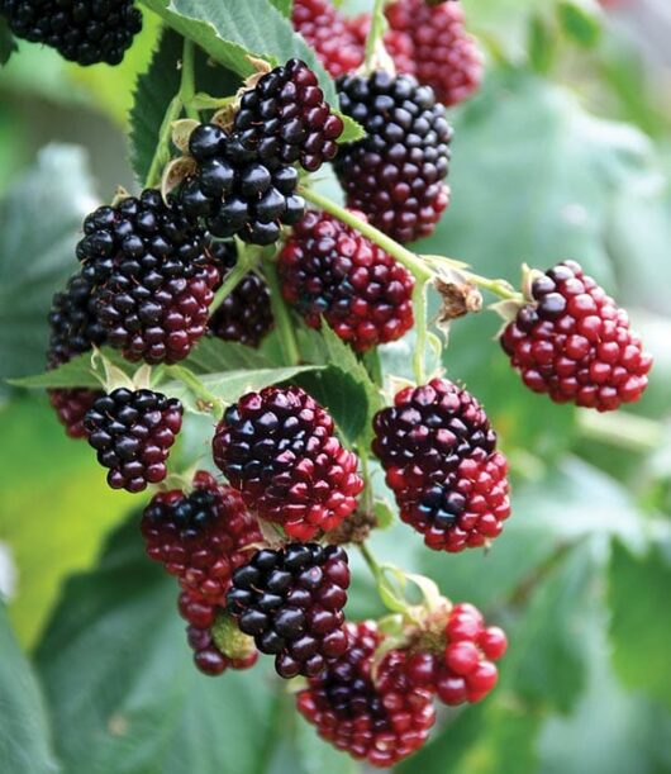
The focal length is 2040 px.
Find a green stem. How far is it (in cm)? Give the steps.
Location: (281, 316)
Edge pixels: (266, 259), (294, 364)
Size in pixels = √((294 − 266)² + (364 − 259)²) = 109 px
Physical size ≈ 1.9 cm
Distance = focal length × physical size / size in pixels = 2040 × 1.9 / 109 = 35.6 cm
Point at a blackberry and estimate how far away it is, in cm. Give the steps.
Location: (148, 276)
Edge pixels: (128, 198), (171, 362)
Size in pixels = √((171 − 128)² + (362 − 198)²) = 170 px
Physical size ≈ 2.7 cm
Distance = focal length × physical size / size in pixels = 2040 × 2.7 / 170 = 32.4 cm
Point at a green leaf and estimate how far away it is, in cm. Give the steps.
Location: (228, 384)
Edge pixels: (162, 392), (319, 366)
Size in pixels = √((319 − 162)² + (392 − 366)²) = 159 px
Physical size ≈ 2.6 cm
Distance = focal length × physical size / size in pixels = 2040 × 2.6 / 159 = 33.4 cm
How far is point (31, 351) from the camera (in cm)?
41.7
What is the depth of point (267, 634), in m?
0.32
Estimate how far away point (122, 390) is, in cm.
32.2
